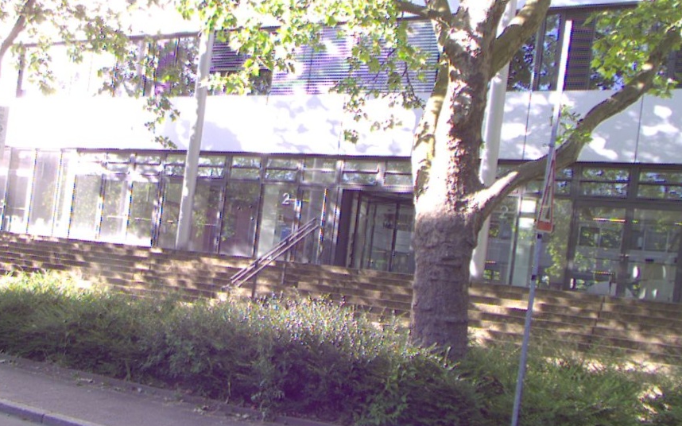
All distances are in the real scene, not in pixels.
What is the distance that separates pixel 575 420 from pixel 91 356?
5857 mm

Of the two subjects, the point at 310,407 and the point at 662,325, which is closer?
the point at 310,407

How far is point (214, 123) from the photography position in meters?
24.7

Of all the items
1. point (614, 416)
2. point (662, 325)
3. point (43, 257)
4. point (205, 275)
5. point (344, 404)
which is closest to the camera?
point (614, 416)

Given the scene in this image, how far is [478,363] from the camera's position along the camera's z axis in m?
8.83

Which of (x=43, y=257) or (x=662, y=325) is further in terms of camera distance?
(x=43, y=257)

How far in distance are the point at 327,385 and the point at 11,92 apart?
79.1 feet

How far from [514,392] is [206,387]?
3.46 meters

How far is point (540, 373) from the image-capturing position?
885 centimetres

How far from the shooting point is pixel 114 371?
31.9 ft

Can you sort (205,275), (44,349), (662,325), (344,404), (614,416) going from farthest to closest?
(205,275) > (662,325) > (44,349) > (344,404) > (614,416)

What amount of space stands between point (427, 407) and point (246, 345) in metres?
2.30

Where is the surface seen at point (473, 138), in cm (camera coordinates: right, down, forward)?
(141, -76, 913)

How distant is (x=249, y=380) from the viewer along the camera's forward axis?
891cm

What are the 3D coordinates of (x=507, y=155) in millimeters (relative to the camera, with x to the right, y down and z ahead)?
(4105, -1359, 21285)

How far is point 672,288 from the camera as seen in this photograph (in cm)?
1982

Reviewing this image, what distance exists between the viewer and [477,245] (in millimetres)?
9161

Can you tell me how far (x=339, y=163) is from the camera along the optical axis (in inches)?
915

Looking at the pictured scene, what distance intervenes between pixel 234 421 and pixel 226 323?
5.55 ft

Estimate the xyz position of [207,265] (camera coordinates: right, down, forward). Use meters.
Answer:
(-3.24, 1.21, 18.70)

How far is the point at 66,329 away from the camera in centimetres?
1020

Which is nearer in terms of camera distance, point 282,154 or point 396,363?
point 396,363

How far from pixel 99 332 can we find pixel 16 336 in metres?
1.29
